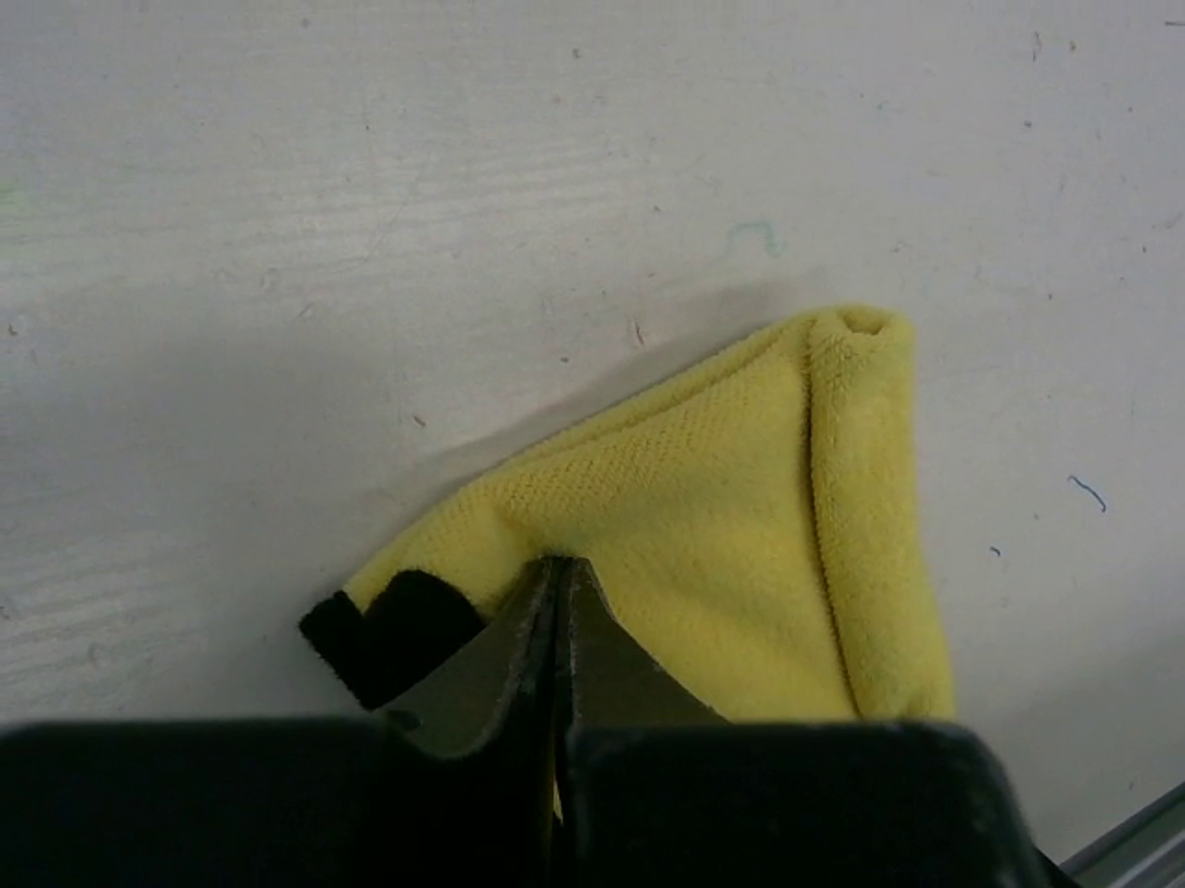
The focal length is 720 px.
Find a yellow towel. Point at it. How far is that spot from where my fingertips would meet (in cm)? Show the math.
Where the fingertips would meet: pixel (564, 569), depth ~ 14.8 cm
Yellow towel: pixel (737, 509), depth ~ 15.7 cm
Forward = object depth - fingertip depth = 15.7 - 14.8 = 0.9 cm
Right of the fingertips ~ 3.7 cm
Down from the fingertips ~ -1.1 cm
Straight-line distance = sqrt(forward**2 + right**2 + down**2) = sqrt(0.9**2 + 3.7**2 + (-1.1)**2) = 4.0 cm
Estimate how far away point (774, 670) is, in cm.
17.1
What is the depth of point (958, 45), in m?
0.182
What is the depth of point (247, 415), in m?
0.126
